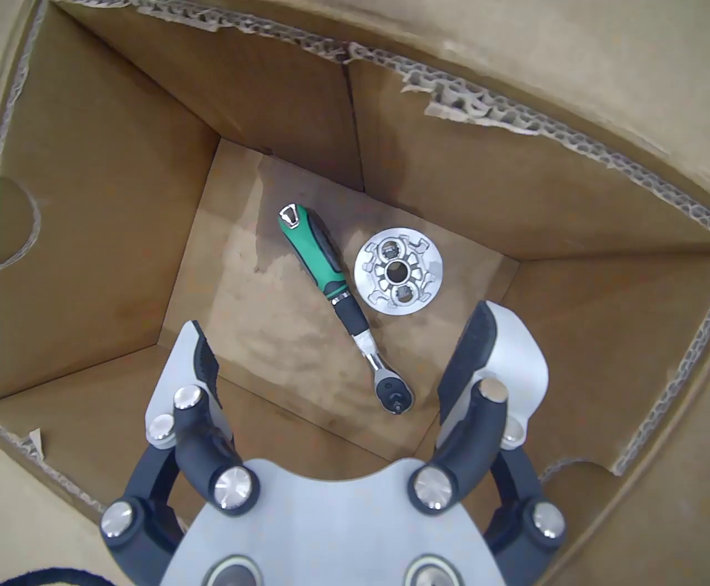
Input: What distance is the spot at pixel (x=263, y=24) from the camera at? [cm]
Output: ~8.1 cm
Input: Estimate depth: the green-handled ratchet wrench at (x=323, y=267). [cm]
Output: ~22.1 cm
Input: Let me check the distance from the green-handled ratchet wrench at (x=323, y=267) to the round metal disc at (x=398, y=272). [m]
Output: ~0.070 m
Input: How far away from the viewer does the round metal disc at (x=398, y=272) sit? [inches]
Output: ~7.1 in
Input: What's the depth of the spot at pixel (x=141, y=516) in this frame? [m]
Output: ~0.061 m
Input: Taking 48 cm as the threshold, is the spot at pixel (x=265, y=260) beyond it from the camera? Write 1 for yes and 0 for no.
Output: 0
